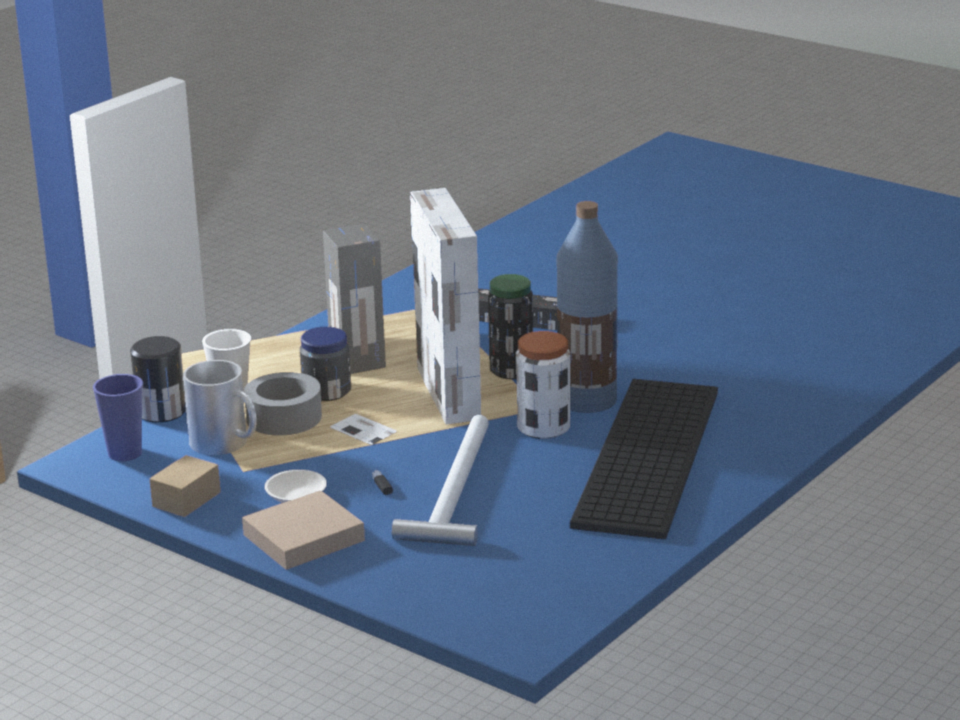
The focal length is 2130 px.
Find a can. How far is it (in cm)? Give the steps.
Location: (159, 377)
Edges: (154, 336), (163, 421)
Span in pixels = √((163 − 154)² + (421 − 336)²) = 85 px
True span ≈ 12.6 cm
Distance from the camera = focal length × true span / span in pixels = 2130 × 12.6 / 85 = 315.7 cm
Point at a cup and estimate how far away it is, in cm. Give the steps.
Location: (120, 415)
Edges: (117, 374), (117, 460)
Span in pixels = 460 − 374 = 86 px
True span ≈ 12.2 cm
Distance from the camera = focal length × true span / span in pixels = 2130 × 12.2 / 86 = 302.2 cm
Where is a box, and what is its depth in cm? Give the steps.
Location: (356, 293)
Edges: (350, 226), (359, 372)
Span in pixels = √((359 − 350)² + (372 − 226)²) = 146 px
True span ≈ 22.6 cm
Distance from the camera = focal length × true span / span in pixels = 2130 × 22.6 / 146 = 329.7 cm
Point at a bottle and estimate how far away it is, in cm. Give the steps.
Location: (589, 311)
Edges: (587, 201), (587, 412)
Span in pixels = 412 − 201 = 211 px
True span ≈ 31.9 cm
Distance from the camera = focal length × true span / span in pixels = 2130 × 31.9 / 211 = 322.0 cm
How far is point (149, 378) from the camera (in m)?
3.092
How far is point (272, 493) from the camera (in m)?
2.911
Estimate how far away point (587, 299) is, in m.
3.045
